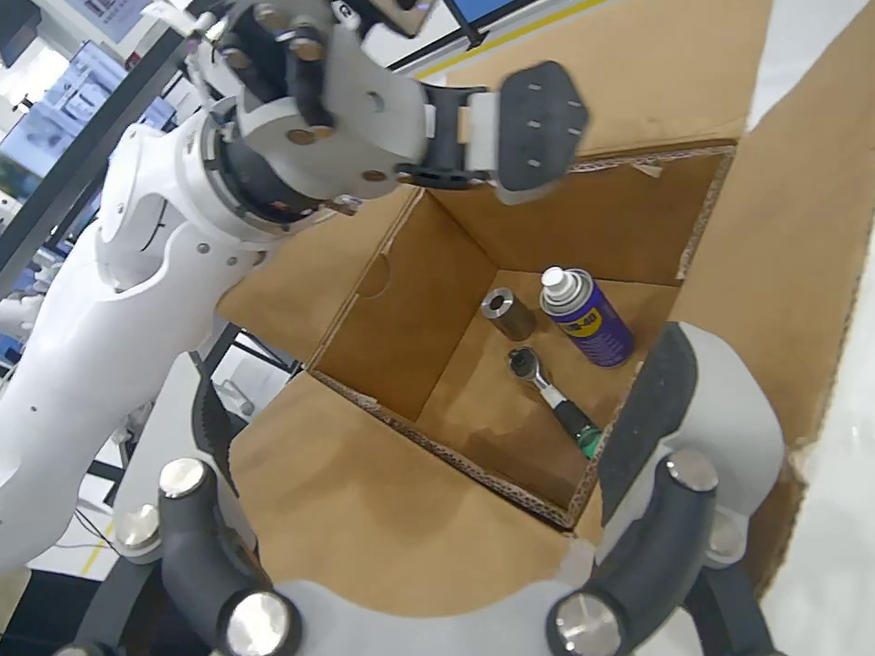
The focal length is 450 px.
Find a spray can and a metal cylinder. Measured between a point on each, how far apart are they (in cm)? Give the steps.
Spray can: pixel (573, 301), depth ≈ 33.2 cm
Metal cylinder: pixel (504, 307), depth ≈ 44.4 cm
Difference in the image plane ≈ 3.6 cm
Depth difference = 44.4 - 33.2 = 11.2 cm
Distance = √(difference in the image plane² + depth difference²) = √(3.6² + 11.2²) = 11.8 cm
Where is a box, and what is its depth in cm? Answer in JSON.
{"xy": [406, 478], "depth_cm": 26.1}
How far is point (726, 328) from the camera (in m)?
0.18
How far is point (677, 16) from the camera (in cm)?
27.8
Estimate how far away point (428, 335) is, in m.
0.51
